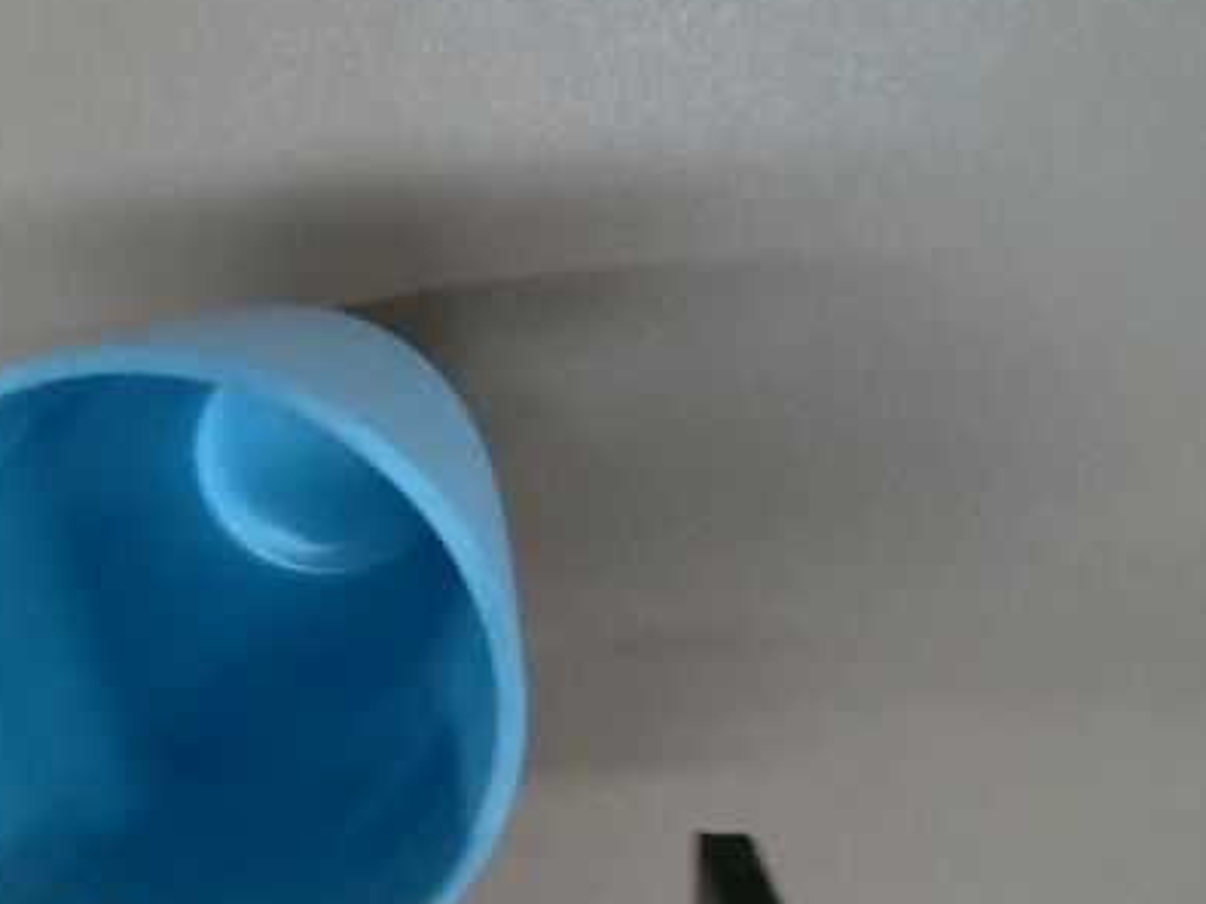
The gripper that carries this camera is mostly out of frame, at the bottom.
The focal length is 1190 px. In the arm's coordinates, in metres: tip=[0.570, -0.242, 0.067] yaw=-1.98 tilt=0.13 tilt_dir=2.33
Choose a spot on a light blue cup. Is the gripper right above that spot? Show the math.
Light blue cup: pixel (157, 618)
Going straight down, the gripper lands at: (421, 877)
Offset right in the picture ≈ -0.053 m
Offset up in the picture ≈ 0.016 m
Picture right, in the arm's axes = (cos(yaw), sin(yaw)) = (cos(-1.98), sin(-1.98)) = (-0.398, -0.917)
Picture up, in the arm's axes = (-sin(yaw), cos(yaw)) = (0.917, -0.398)
Move = offset right * picture right + offset up * picture up = -0.053 * (-0.398, -0.917) + 0.016 * (0.917, -0.398) = (0.036, 0.042) m
New position = tip + move = (0.570, -0.242) + (0.036, 0.042) = (0.606, -0.200) m
Distance to move = sqrt(0.036^2 + 0.042^2) = 0.055 m
Lined up (within 0.02 m)? 0.055 >= 0.02, so no
